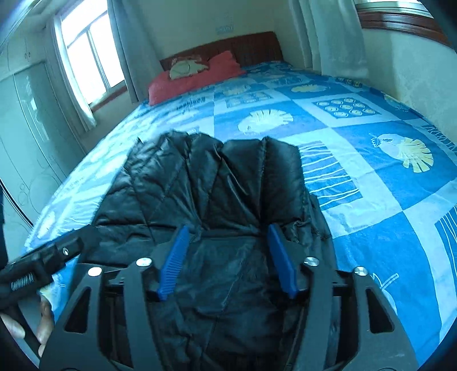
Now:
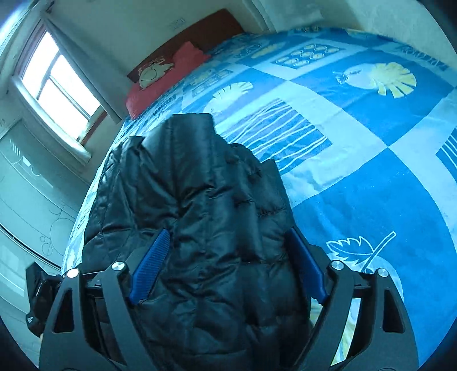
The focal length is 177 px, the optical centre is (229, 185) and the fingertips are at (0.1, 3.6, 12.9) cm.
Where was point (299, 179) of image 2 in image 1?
[334, 219]
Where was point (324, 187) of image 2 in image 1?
[352, 230]
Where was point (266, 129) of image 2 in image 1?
[307, 166]
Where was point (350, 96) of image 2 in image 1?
[381, 160]
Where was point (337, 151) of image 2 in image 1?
[366, 204]
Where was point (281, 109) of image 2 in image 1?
[323, 153]
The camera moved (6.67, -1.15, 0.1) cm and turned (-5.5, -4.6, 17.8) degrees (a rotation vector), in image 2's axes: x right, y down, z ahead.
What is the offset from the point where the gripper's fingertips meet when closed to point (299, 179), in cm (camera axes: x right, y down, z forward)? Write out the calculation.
Same point in image 1: (334, 219)
Lens distortion: too large to triangulate
Estimated depth ≈ 15.9 cm
Right of the camera ≈ 6.7 cm
Down from the camera ≈ -0.5 cm
Offset = (right, down, depth) - fingertips = (6.7, -0.5, 15.9) - (0.1, 3.6, 12.9) = (6.6, -4.1, 3.0) cm
Would the fingertips close on that exact spot? no
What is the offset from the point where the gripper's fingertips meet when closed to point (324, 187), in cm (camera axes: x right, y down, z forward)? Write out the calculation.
Same point in image 1: (352, 230)
Lens distortion: too large to triangulate
Estimated depth ≈ 14.0 cm
Right of the camera ≈ 8.3 cm
Down from the camera ≈ 0.2 cm
Offset = (right, down, depth) - fingertips = (8.3, 0.2, 14.0) - (0.1, 3.6, 12.9) = (8.2, -3.4, 1.1) cm
Would the fingertips close on that exact spot? no
